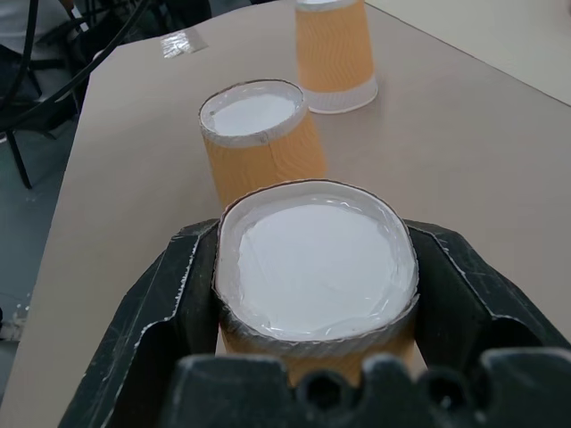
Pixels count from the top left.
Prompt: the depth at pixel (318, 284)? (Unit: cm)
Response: 8.1 cm

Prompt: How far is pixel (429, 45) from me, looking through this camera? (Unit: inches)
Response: 15.0 in

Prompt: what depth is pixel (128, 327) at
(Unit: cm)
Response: 6.0 cm

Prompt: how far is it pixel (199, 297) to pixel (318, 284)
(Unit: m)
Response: 0.027 m

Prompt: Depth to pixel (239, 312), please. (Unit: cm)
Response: 7.5 cm

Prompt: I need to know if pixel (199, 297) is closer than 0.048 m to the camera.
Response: nope

